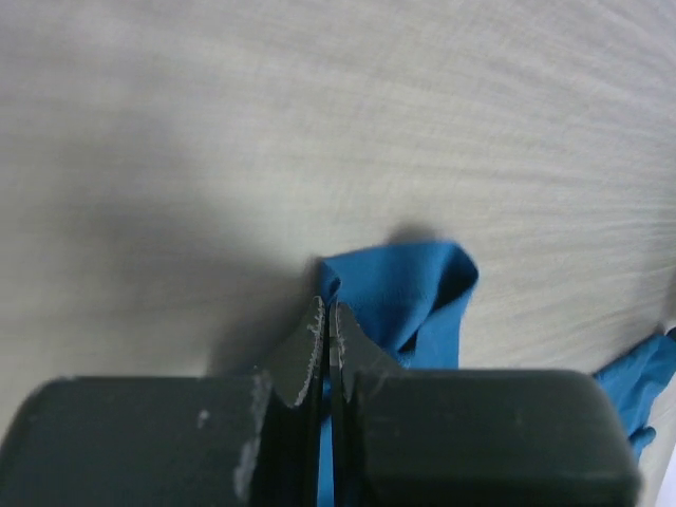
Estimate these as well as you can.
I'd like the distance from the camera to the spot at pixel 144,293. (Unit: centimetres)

I'd say 11.8 centimetres.

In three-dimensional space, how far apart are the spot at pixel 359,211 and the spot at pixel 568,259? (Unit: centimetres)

About 18.2 centimetres, straight-line.

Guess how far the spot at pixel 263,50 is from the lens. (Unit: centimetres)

I'd estimate 12.1 centimetres.

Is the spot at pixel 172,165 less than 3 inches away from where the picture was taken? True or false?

False

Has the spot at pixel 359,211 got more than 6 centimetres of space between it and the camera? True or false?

True

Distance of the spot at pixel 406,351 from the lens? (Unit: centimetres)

Roughly 17.7 centimetres.

